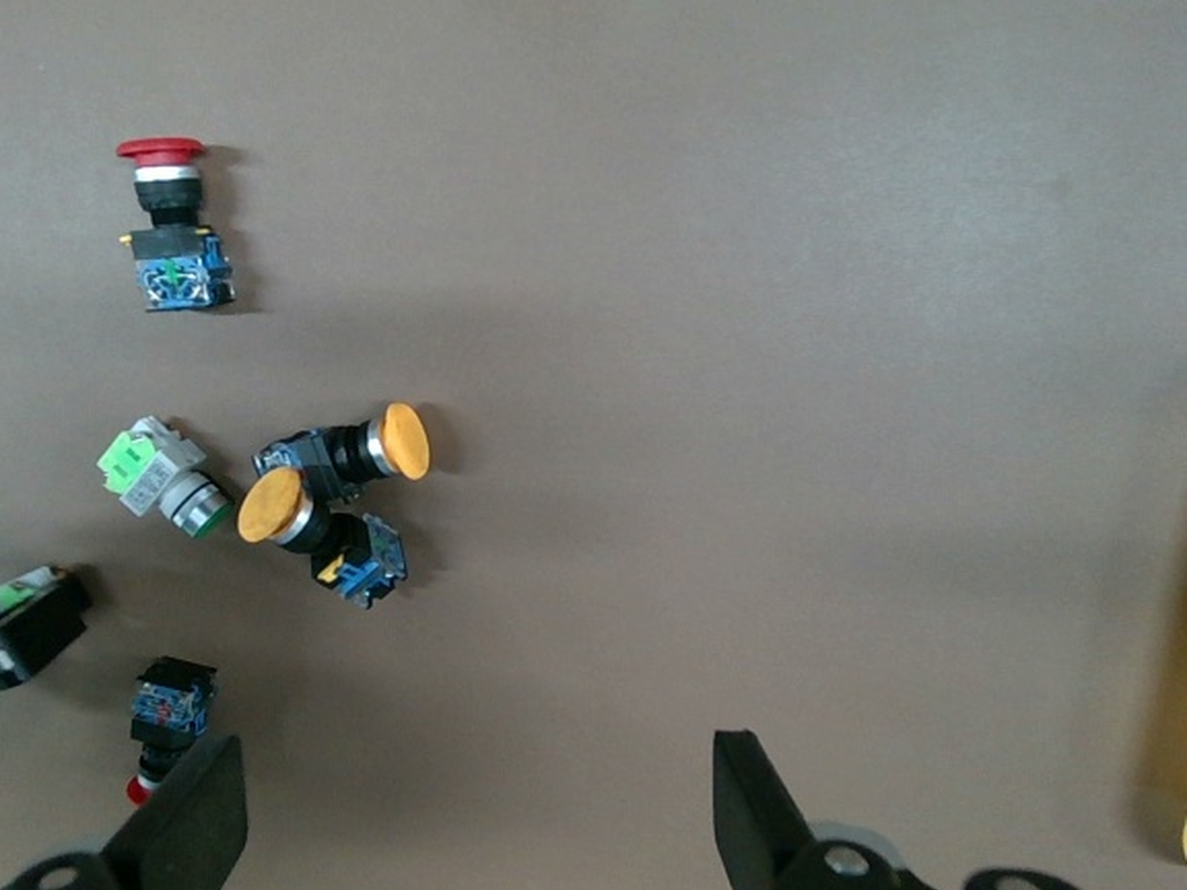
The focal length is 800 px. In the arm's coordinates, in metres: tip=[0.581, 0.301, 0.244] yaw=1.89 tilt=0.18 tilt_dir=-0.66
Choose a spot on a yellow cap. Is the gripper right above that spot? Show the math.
Yellow cap: pixel (273, 501)
Going straight down, the gripper lands at: (576, 474)
Error right in the image ≈ -0.131 m
Error up in the image ≈ 0.000 m
Image right, in the arm's axes = (cos(yaw), sin(yaw)) = (cos(1.89), sin(1.89)) = (-0.314, 0.949)
Image up, in the arm's axes = (-sin(yaw), cos(yaw)) = (-0.949, -0.314)
Move = error right · image right + error up · image up = -0.131 · (-0.314, 0.949) + 0.000 · (-0.949, -0.314) = (0.041, -0.124) m
New position = tip + move = (0.581, 0.301) + (0.041, -0.124) = (0.622, 0.177) m
Length of the move = √(0.041² + (-0.124)²) = 0.131 m
Lined up (within 0.02 m)? 0.131 ≥ 0.02, so no
